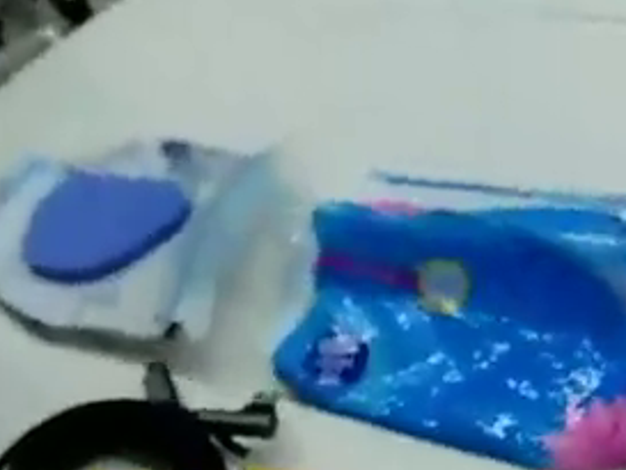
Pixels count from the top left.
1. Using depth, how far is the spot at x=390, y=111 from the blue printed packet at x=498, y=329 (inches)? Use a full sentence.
Taking depth into account, the spot at x=390, y=111 and the blue printed packet at x=498, y=329 are 6.0 inches apart.
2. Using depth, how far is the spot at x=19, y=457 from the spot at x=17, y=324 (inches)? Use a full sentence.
Taking depth into account, the spot at x=19, y=457 and the spot at x=17, y=324 are 3.5 inches apart.
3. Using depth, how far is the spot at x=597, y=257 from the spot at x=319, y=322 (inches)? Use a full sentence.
Taking depth into account, the spot at x=597, y=257 and the spot at x=319, y=322 are 3.8 inches apart.
